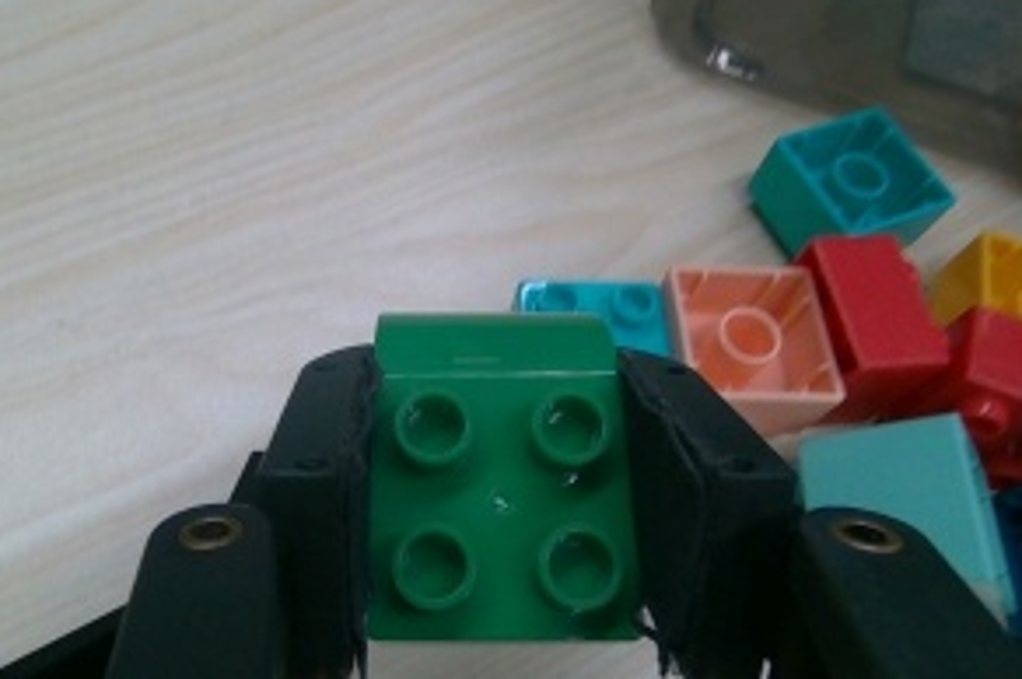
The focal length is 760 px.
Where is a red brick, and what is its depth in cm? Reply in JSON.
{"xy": [883, 295], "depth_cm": 15.6}
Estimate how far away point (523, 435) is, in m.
0.096
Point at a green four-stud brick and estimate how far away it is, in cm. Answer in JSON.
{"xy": [495, 481], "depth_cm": 9.5}
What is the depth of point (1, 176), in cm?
19.8
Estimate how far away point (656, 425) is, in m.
0.087
